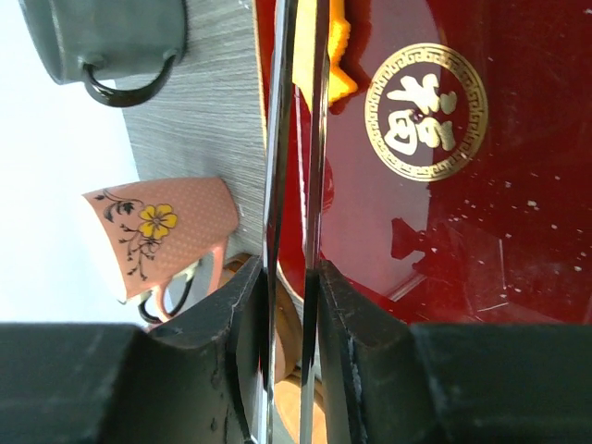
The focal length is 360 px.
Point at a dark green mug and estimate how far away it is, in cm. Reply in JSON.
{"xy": [89, 42], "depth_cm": 22.2}
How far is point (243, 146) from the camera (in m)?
0.261
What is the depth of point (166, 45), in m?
0.257
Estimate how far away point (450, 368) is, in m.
0.031
